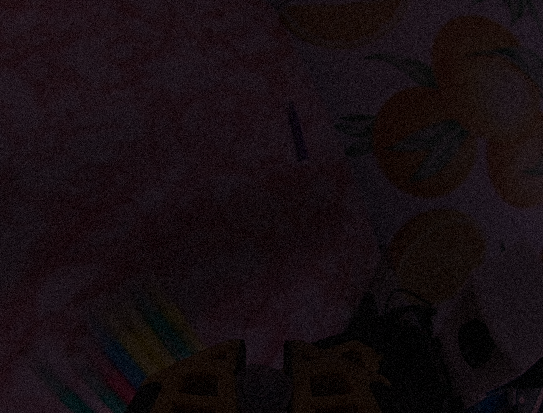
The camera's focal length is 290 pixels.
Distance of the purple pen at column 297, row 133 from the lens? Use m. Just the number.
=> 0.464
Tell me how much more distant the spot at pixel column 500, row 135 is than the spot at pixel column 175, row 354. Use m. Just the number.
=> 0.248
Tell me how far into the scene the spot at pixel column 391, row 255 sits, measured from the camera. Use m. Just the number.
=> 0.713
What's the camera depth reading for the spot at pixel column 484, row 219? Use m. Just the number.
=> 0.540
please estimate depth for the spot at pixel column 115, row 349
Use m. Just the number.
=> 0.170
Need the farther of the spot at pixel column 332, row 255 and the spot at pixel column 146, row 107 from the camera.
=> spot at pixel column 332, row 255
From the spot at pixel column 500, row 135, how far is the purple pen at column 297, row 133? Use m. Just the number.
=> 0.481
